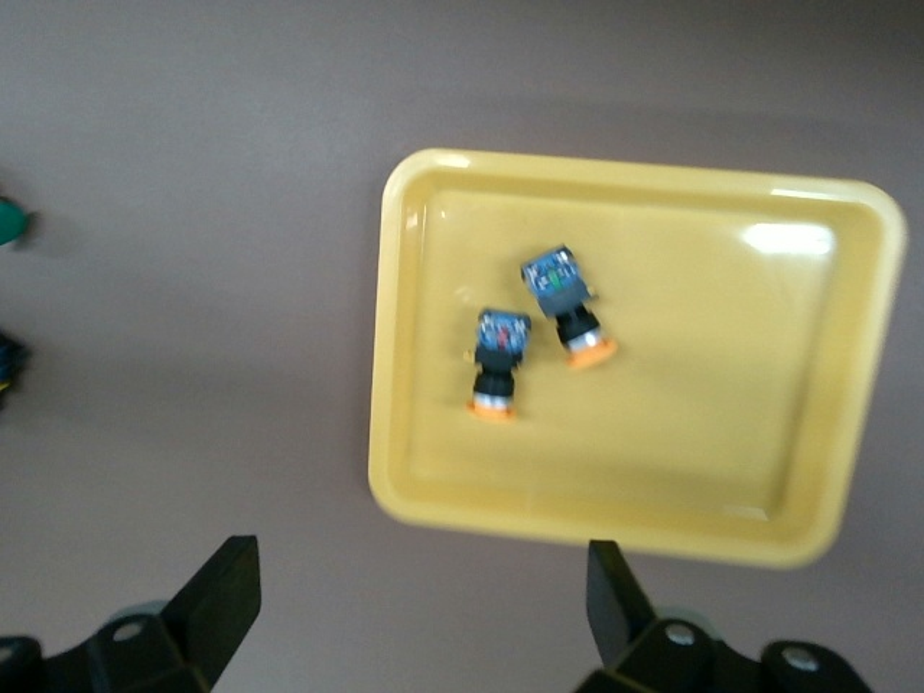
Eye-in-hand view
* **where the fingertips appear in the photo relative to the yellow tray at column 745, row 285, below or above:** below
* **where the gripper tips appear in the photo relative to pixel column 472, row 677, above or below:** above
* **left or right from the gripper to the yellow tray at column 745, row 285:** right
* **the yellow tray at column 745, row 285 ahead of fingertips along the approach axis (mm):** 233
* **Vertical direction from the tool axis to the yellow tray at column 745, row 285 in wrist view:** up
